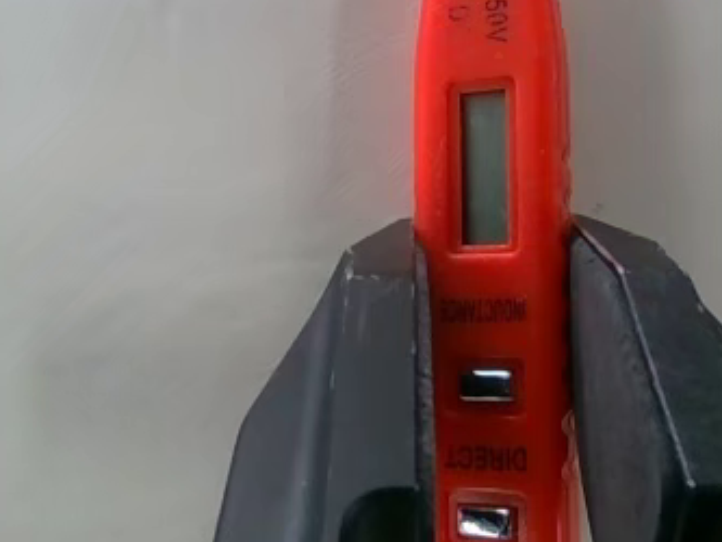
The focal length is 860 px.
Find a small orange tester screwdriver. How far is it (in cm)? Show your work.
Position in the image: (493, 185)
Edge pixels: (415, 139), (566, 136)
Size in the image = sqrt((566 - 415)^2 + (139 - 136)^2) = 151 px
Actual size ≈ 1.6 cm
Distance = focal length * actual size / size in the image = 860 * 1.6 / 151 = 9.1 cm
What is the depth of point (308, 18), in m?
0.11
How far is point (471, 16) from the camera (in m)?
0.09
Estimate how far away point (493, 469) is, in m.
0.09
